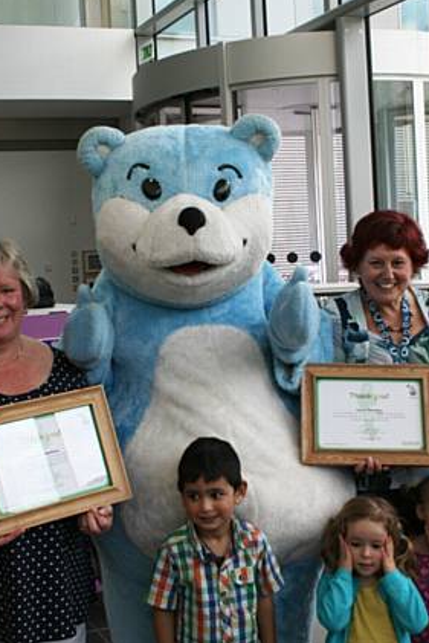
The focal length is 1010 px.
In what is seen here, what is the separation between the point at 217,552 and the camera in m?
2.14

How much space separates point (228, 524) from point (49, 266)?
10.8 metres

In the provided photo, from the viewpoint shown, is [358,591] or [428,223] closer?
[358,591]

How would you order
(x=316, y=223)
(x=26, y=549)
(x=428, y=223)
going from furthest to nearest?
(x=316, y=223) → (x=428, y=223) → (x=26, y=549)

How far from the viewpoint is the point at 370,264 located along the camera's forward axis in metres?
2.47

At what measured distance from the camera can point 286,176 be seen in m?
8.03

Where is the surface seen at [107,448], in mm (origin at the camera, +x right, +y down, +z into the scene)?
(-228, 271, 2149)

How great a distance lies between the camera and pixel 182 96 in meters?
8.87

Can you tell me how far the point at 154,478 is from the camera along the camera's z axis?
2.25m

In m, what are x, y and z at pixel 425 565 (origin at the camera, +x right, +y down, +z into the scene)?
(0.50, 0.58, 2.38)

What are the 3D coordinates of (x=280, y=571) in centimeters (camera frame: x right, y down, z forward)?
(15, 57, 228)

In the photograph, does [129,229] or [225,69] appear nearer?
[129,229]

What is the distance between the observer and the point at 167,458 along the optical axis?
2.25m

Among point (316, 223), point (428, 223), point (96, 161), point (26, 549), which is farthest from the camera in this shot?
point (316, 223)

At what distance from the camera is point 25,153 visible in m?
12.6

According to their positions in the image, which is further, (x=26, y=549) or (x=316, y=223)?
(x=316, y=223)

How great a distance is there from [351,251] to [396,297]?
163 mm

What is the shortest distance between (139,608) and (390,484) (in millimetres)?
689

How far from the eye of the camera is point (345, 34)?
296 inches

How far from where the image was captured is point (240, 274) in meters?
2.34

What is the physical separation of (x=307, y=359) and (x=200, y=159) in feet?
1.74

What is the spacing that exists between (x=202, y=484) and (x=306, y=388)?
0.37m

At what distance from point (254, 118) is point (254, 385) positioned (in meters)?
0.64
